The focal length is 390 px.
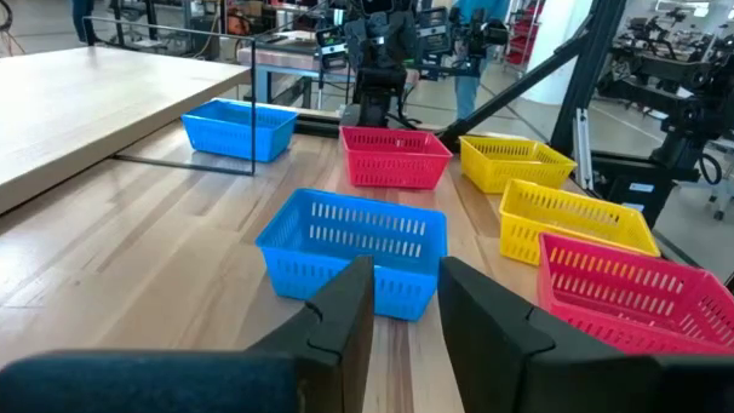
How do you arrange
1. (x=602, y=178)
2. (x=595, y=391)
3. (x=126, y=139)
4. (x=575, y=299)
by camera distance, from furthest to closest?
(x=602, y=178), (x=575, y=299), (x=126, y=139), (x=595, y=391)

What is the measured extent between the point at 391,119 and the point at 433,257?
1.403 feet

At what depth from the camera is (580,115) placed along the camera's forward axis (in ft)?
2.299

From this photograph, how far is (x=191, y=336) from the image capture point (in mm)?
295

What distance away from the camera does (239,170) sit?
22.26 inches

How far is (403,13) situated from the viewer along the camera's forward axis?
0.537 m

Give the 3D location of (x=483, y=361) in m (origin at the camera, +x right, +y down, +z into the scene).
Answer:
(0.022, 0.029, 0.074)

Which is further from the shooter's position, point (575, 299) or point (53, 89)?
point (575, 299)

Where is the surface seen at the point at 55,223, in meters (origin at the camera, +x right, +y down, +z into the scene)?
(-0.315, 0.017, 0.400)

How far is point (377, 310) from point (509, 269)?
169 mm

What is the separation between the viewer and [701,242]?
1990mm

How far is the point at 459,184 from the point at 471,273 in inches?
21.14

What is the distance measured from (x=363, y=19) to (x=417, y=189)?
24.7cm

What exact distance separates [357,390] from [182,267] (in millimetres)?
335

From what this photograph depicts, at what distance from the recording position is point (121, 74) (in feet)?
1.227

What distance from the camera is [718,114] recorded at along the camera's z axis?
0.673 meters

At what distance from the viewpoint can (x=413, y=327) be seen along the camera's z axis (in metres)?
0.326

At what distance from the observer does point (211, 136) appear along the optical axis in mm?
588

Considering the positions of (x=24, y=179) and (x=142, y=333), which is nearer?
(x=24, y=179)

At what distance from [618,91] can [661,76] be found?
107mm

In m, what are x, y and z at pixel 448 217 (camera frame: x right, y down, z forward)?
(0.106, 0.014, 0.507)

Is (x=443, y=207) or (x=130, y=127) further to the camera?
(x=443, y=207)

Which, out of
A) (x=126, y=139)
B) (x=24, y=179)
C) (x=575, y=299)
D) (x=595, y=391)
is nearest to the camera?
(x=595, y=391)
